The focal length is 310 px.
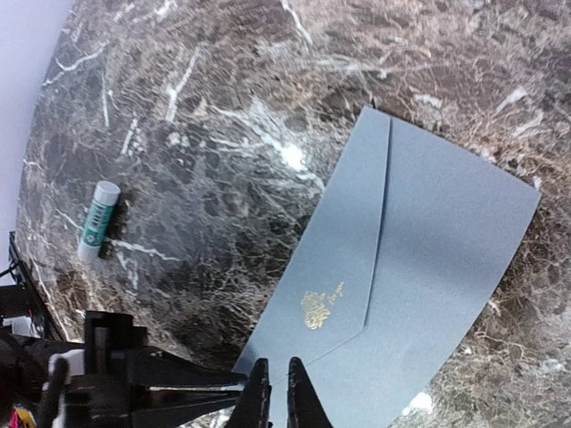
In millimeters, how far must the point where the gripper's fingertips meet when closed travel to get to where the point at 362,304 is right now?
83

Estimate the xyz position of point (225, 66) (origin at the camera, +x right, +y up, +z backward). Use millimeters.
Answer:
(-40, 114, -214)

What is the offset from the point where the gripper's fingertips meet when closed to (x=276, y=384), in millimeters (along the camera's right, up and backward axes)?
(-1, -66, -96)

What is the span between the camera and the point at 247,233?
7.90 inches

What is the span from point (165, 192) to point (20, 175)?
0.53 meters

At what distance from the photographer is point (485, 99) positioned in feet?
0.43

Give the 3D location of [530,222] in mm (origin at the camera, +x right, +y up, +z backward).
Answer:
(130, -4, -120)

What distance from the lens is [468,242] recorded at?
136mm

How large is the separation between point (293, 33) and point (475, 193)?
155 millimetres

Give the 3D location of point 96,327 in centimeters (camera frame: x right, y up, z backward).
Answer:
(-10.9, -6.8, -15.4)

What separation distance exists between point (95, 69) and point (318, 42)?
0.31 metres

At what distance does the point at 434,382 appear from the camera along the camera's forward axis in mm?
140

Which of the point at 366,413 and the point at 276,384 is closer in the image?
the point at 366,413

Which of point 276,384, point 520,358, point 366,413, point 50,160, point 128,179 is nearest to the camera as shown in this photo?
point 520,358

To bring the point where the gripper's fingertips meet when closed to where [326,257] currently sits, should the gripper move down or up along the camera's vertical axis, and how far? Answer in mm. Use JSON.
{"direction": "up", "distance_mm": 27}

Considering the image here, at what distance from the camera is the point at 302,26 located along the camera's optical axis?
0.18m

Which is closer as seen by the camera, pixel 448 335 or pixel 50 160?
pixel 448 335

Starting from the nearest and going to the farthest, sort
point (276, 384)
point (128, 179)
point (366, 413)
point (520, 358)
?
point (520, 358) < point (366, 413) < point (276, 384) < point (128, 179)

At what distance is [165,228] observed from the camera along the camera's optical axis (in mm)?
240

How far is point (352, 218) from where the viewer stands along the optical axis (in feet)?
0.55

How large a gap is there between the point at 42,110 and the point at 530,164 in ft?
2.21

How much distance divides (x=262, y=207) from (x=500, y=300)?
15.2 centimetres

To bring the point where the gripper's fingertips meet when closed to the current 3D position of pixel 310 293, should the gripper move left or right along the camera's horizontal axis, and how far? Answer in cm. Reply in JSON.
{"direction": "right", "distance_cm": 2.0}

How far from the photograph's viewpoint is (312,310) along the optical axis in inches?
6.93

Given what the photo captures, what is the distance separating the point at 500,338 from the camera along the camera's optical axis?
124 millimetres

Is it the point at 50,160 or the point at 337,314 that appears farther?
the point at 50,160

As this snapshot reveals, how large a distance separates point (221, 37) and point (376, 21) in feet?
0.41
